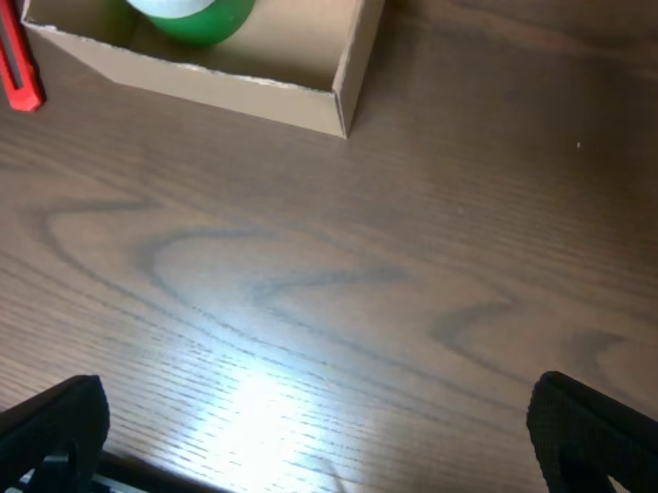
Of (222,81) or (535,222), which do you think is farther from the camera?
(535,222)

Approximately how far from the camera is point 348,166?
0.33m

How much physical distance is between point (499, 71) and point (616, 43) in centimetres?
8.1

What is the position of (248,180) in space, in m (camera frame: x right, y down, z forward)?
(-0.061, -0.050, 0.334)

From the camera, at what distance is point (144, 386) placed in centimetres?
33.9

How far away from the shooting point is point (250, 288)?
1.094ft

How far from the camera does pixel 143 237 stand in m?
0.34

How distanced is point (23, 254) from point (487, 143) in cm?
36.8

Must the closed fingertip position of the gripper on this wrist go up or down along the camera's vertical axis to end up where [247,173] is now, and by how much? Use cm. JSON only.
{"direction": "up", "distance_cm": 9.0}

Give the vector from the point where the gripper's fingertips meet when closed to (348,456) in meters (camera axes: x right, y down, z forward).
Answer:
(0.018, 0.120, 0.232)

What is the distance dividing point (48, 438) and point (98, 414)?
18 millimetres

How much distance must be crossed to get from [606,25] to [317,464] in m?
0.38

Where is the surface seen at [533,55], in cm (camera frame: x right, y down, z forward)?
(14.5, -13.6, 31.8)

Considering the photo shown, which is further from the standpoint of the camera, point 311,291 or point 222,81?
point 311,291

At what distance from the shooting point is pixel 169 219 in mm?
339

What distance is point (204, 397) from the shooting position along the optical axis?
1.101 ft

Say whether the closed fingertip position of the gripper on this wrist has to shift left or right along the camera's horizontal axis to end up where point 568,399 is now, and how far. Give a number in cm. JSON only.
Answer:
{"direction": "right", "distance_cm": 4.8}

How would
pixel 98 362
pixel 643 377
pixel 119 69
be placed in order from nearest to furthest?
pixel 119 69, pixel 643 377, pixel 98 362

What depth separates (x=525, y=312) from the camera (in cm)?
31.8

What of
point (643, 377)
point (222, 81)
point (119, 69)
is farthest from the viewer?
point (643, 377)

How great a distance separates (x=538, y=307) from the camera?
0.32m

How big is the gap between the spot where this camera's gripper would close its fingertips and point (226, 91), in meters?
0.23

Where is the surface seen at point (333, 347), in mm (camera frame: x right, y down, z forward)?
(3, 74, 328)

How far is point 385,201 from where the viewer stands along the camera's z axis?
326mm

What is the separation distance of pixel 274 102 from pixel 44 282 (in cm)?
23.9

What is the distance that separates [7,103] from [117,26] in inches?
4.66

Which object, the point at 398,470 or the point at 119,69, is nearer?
the point at 119,69
